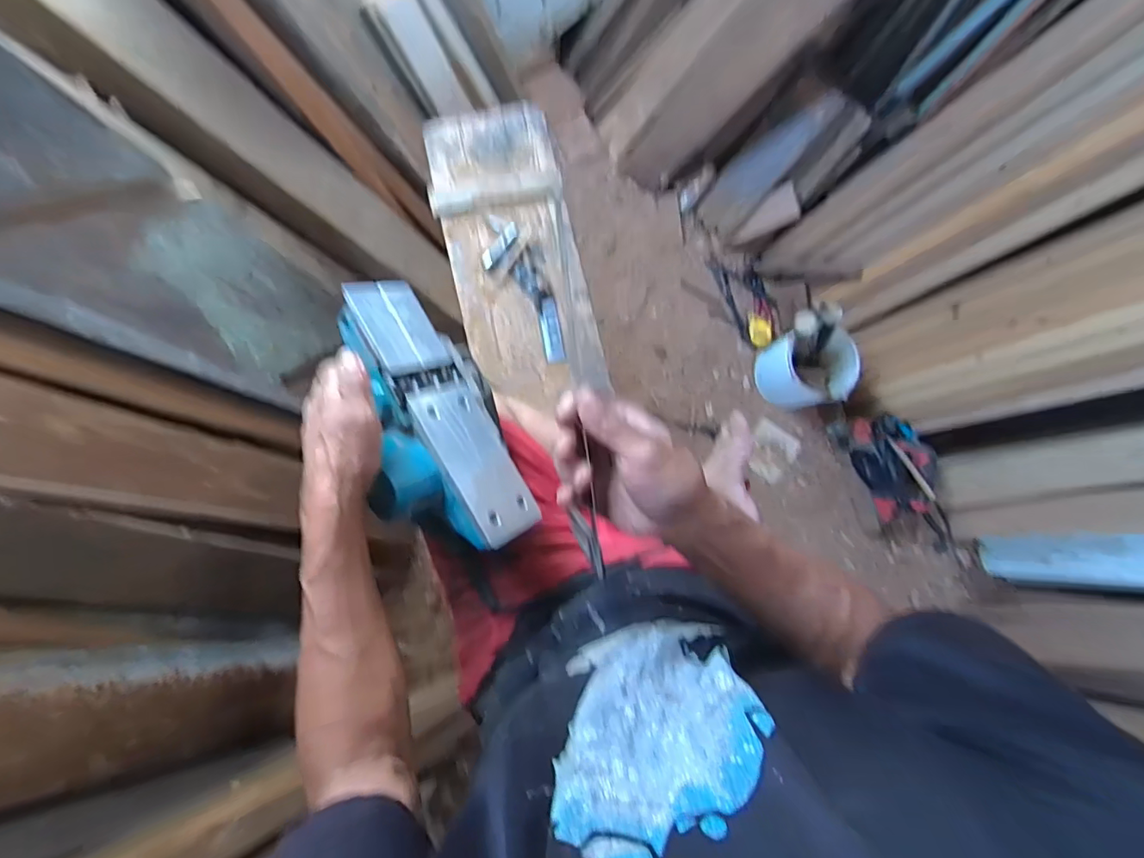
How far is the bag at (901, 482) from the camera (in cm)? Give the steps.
Edge pixels: (853, 421), (953, 547)
Actual size ≈ 39.0 cm
Size in pixels = √((953 - 853)² + (547 - 421)²) = 161 px
Focal length ≈ 530 px
Distance = focal length × actual size / size in pixels = 530 × 39.0 / 161 = 128.4 cm
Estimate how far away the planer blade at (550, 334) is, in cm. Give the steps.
Edge pixels: (545, 296), (557, 363)
Actual size ≈ 9.8 cm
Size in pixels = √((557 - 545)² + (363 - 296)²) = 68 px
Distance = focal length × actual size / size in pixels = 530 × 9.8 / 68 = 76.4 cm
